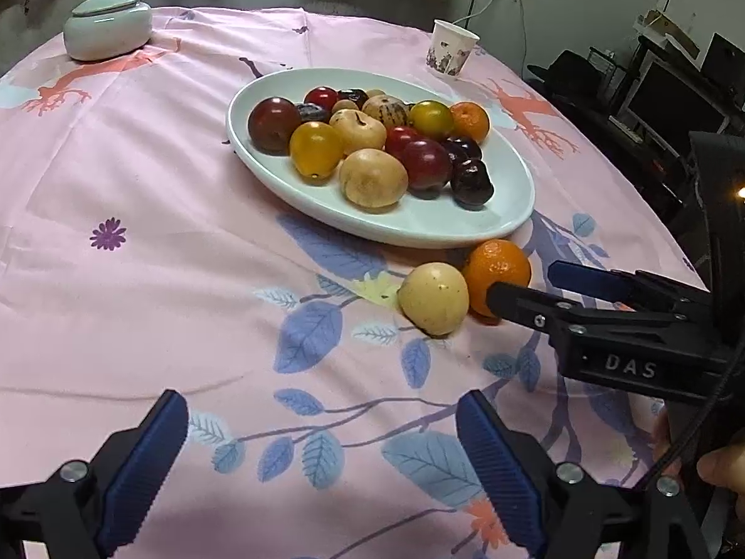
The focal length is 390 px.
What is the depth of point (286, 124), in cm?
26.0
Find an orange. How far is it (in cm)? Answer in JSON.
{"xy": [500, 260], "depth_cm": 20.3}
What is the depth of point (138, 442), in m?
0.084
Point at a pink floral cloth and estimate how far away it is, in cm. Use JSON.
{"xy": [81, 254], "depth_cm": 20.0}
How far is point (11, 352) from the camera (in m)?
0.151
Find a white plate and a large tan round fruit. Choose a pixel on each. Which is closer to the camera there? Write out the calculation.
White plate: at (444, 217), depth ~ 26.7 cm
Large tan round fruit: at (374, 180), depth ~ 23.7 cm
Comparison: 23.7 < 26.7
Closer: large tan round fruit
